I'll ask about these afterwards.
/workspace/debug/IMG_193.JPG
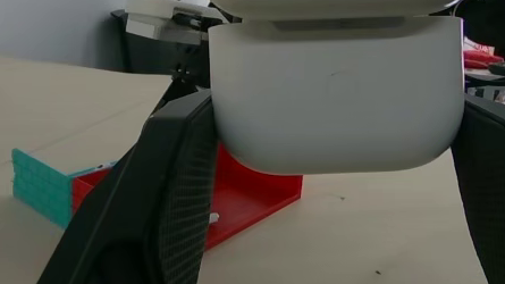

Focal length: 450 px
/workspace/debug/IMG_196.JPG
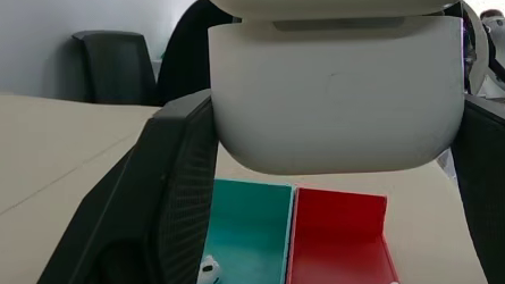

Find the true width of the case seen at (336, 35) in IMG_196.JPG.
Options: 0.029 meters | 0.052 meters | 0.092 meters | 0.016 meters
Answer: 0.029 meters
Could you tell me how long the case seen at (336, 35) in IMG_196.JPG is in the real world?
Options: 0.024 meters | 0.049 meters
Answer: 0.049 meters
